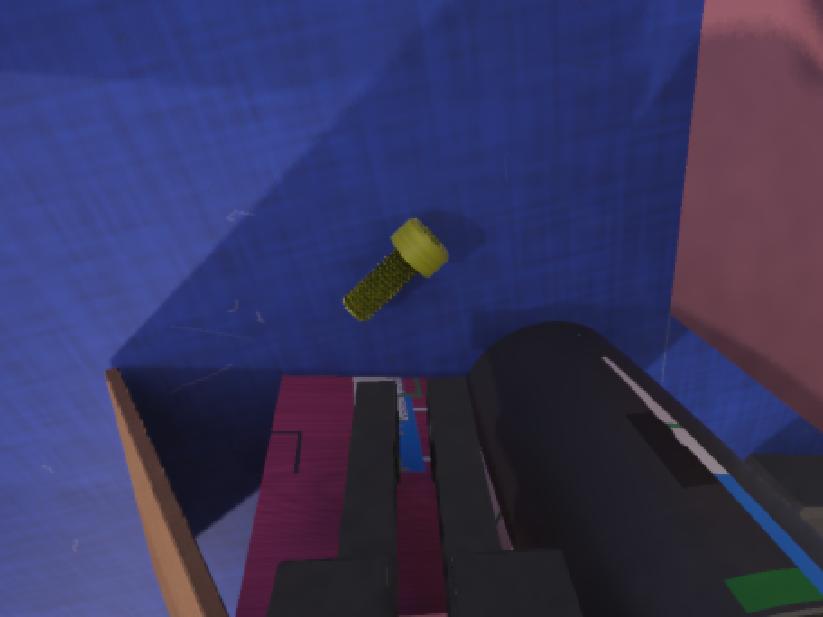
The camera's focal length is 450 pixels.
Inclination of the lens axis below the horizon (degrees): 60
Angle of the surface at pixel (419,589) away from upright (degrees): 0
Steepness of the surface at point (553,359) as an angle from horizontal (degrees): 85
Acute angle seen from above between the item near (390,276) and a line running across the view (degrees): 44
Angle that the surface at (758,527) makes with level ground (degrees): 89
